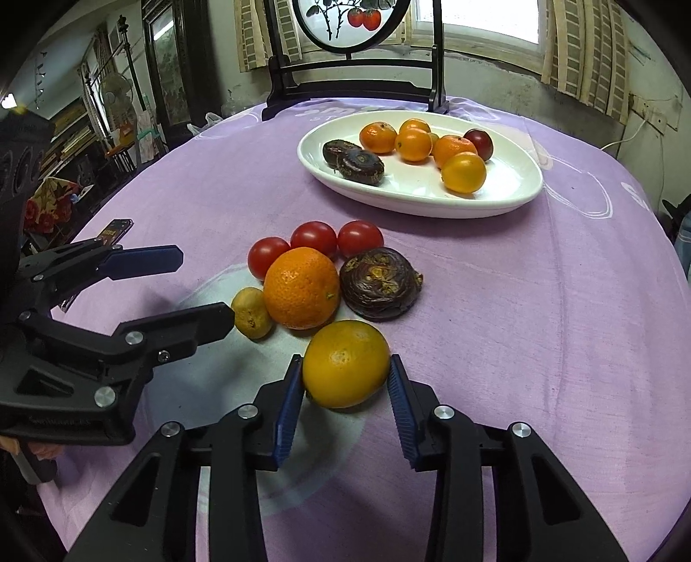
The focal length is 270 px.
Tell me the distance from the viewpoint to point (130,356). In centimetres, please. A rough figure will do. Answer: 7
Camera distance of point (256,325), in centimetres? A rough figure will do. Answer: 14
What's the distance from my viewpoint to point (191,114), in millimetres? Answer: 1102
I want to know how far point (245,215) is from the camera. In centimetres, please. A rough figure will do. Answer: 23
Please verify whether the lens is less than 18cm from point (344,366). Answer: yes
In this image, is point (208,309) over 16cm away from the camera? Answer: no
